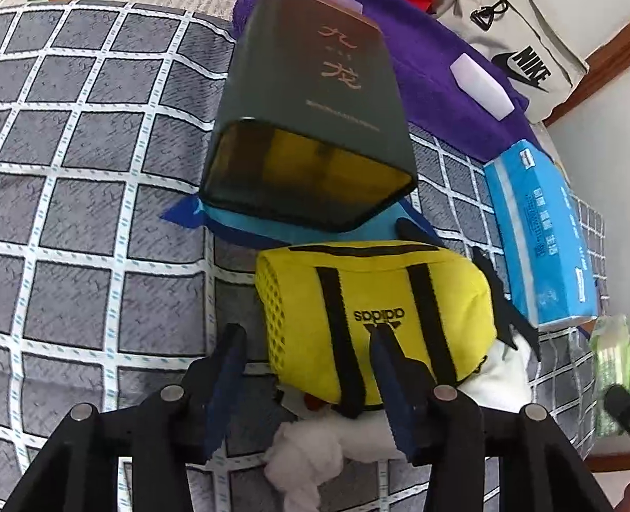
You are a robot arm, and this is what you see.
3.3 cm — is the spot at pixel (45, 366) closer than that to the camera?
No
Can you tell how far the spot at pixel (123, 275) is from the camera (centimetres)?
11.1 cm
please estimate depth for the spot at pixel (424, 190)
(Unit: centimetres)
20.5 cm
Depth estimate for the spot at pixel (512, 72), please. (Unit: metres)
0.350 m
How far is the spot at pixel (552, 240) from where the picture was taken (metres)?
0.190 m
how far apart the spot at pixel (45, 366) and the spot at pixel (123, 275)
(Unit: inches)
2.0 in
